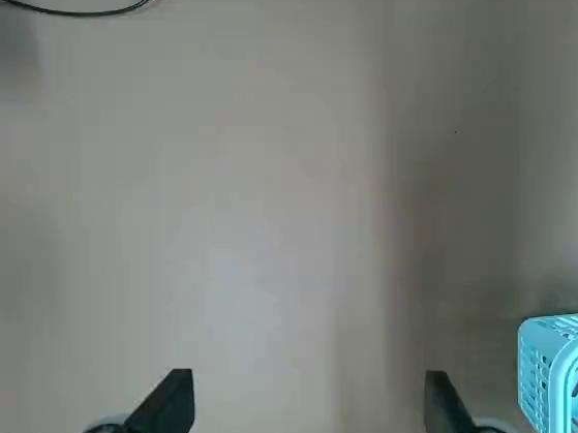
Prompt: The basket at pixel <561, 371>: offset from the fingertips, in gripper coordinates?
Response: Right: 28 centimeters, down: 14 centimeters and forward: 31 centimeters.

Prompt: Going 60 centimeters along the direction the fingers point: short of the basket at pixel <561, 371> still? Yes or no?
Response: No.

